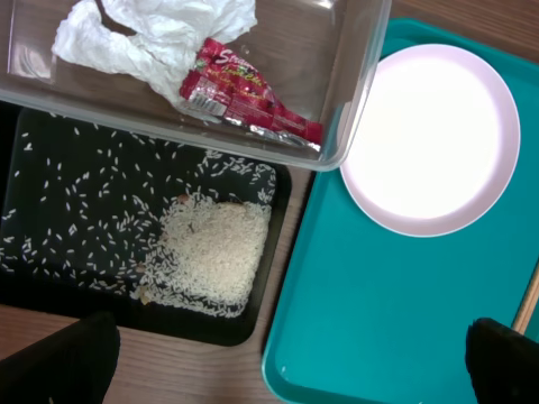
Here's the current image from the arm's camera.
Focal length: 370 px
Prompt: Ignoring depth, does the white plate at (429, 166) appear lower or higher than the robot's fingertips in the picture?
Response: higher

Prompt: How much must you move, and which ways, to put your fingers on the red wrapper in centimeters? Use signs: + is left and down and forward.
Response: (+5.9, -2.0, +26.4)

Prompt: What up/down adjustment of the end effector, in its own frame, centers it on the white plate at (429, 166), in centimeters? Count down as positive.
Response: +5.9

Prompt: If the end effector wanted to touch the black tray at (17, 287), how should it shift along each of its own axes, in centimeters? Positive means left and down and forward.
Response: (+26.9, +15.6, +20.8)

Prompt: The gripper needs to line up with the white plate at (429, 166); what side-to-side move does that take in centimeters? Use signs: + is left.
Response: -13.9

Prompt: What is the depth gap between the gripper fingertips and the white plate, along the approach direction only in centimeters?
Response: 28.4

